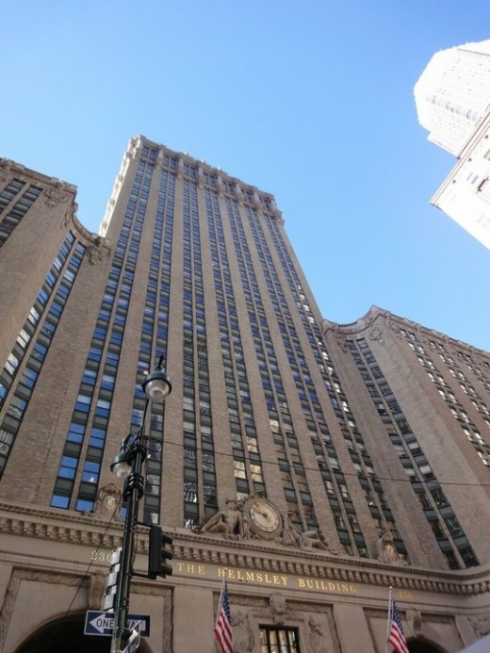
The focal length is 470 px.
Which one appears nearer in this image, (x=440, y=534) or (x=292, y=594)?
(x=292, y=594)

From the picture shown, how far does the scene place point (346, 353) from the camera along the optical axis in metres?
64.1

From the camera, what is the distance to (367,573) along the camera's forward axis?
32.6 metres

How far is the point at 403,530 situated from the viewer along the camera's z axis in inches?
1572

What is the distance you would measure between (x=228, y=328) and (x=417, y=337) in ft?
104

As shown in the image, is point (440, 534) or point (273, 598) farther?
point (440, 534)

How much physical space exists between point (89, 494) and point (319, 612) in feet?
52.4

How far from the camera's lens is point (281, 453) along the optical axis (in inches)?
1608

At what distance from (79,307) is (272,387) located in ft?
67.3

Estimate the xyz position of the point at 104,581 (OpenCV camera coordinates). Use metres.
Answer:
(-7.21, 13.06, 24.19)

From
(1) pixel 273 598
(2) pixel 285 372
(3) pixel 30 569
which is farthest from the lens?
(2) pixel 285 372

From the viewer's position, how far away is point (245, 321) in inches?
2223

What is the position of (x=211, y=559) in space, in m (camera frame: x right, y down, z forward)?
(-2.00, 13.90, 28.25)

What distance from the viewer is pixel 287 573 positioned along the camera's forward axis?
3003 cm

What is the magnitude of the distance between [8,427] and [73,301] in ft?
57.7

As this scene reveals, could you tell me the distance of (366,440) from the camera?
4944 cm

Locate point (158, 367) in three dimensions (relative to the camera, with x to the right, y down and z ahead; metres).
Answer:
(-2.78, 1.34, 15.27)

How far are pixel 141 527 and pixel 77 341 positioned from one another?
18585 millimetres

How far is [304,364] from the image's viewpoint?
55.5 metres

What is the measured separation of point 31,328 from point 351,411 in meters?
33.7

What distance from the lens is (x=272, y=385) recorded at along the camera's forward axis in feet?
160

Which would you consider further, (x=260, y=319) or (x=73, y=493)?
(x=260, y=319)

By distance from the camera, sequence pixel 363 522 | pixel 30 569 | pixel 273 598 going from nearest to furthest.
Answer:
pixel 30 569, pixel 273 598, pixel 363 522
